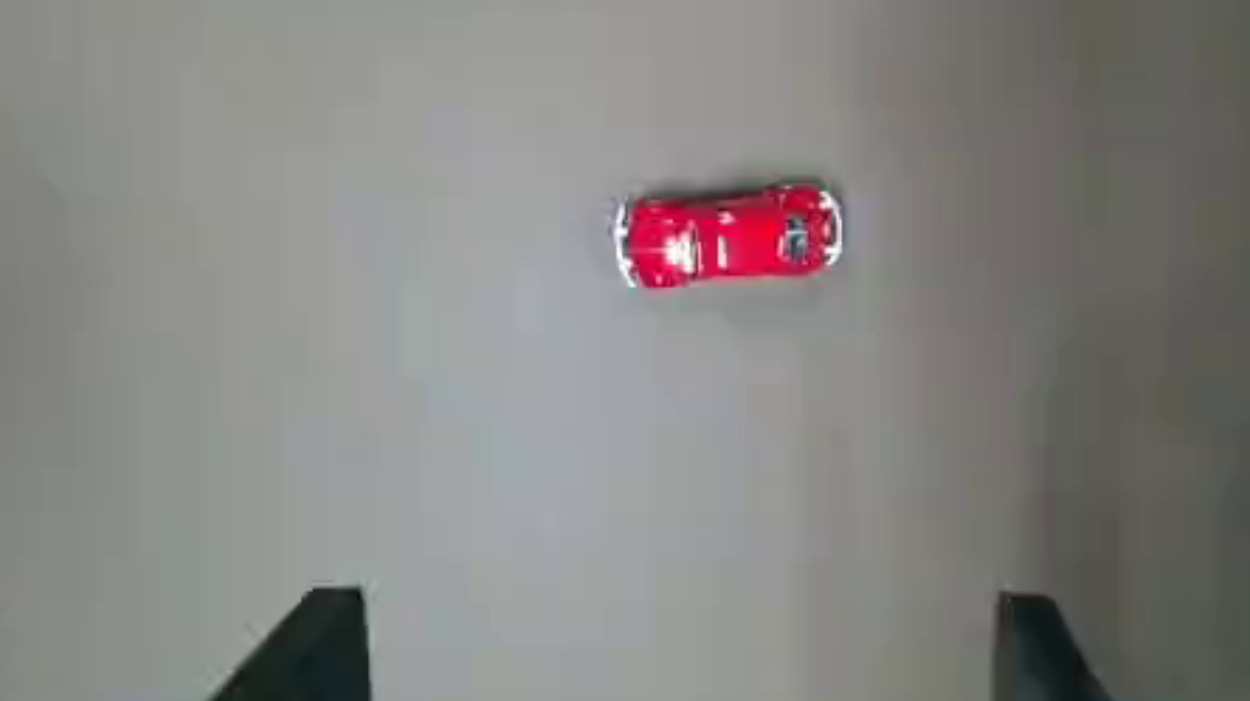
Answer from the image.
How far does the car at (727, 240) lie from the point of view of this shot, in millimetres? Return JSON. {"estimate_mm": 554}
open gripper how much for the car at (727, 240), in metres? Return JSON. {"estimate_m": 0.048}
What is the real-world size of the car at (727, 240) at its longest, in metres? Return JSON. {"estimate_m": 0.117}
